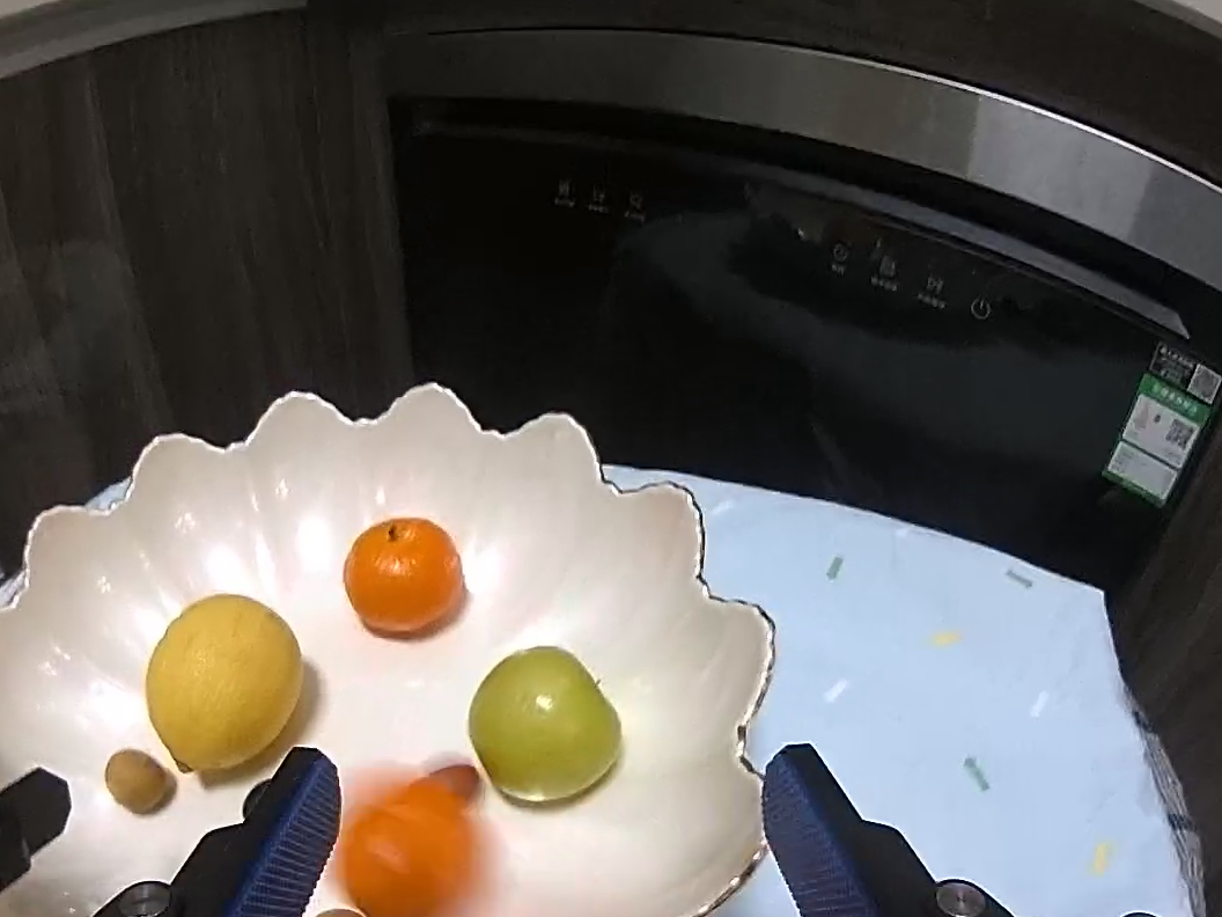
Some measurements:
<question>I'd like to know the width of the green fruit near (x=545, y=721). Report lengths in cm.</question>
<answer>4.4 cm.</answer>
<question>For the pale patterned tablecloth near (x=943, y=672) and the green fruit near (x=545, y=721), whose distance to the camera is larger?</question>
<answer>The pale patterned tablecloth.</answer>
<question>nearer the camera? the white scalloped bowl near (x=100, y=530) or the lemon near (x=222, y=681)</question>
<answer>The lemon.</answer>
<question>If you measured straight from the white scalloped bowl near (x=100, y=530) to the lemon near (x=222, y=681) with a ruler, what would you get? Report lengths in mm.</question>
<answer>107 mm.</answer>
